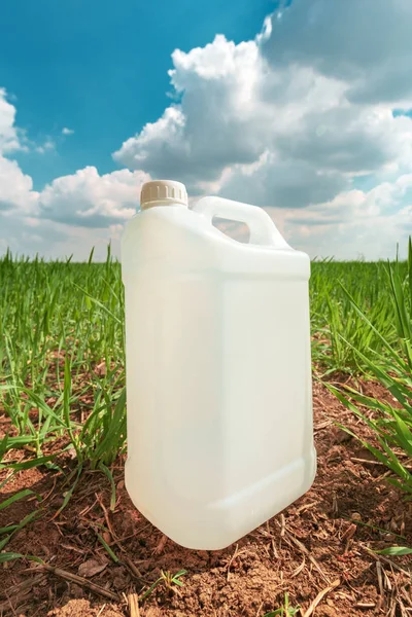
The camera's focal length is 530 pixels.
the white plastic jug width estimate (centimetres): 16
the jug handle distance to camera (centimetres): 53
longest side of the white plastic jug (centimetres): 30
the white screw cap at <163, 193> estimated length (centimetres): 4
